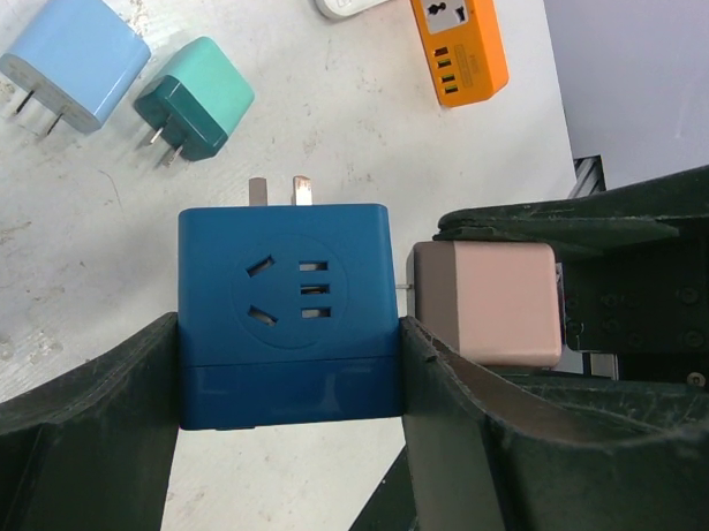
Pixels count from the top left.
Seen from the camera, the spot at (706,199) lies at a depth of 159 mm.
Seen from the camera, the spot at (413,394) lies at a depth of 121 mm.
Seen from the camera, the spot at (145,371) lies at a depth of 105 mm.
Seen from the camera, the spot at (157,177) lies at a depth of 242 mm.
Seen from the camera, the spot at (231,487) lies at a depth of 283 mm.
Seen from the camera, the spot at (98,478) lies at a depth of 82 mm.
